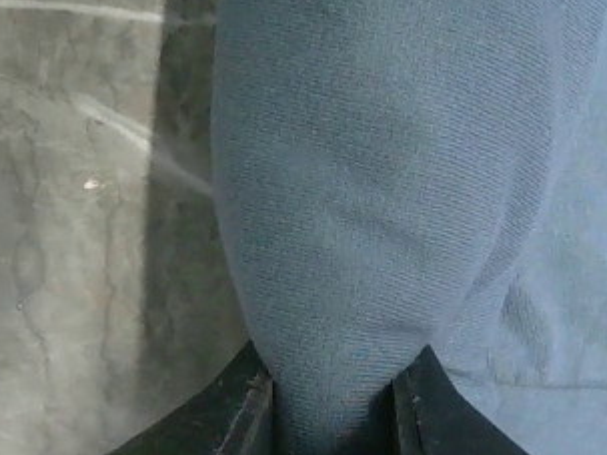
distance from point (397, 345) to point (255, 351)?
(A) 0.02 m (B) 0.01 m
(A)
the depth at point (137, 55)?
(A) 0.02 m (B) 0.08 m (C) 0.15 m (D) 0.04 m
(C)
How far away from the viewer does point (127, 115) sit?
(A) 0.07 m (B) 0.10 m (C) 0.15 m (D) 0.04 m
(C)
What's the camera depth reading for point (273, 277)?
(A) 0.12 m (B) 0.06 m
(A)
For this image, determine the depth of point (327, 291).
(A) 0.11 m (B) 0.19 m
(A)
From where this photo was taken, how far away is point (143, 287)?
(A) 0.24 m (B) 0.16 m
(B)
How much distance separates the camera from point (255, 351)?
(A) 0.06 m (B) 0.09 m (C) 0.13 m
(C)
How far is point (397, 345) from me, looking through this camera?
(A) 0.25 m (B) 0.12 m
(B)
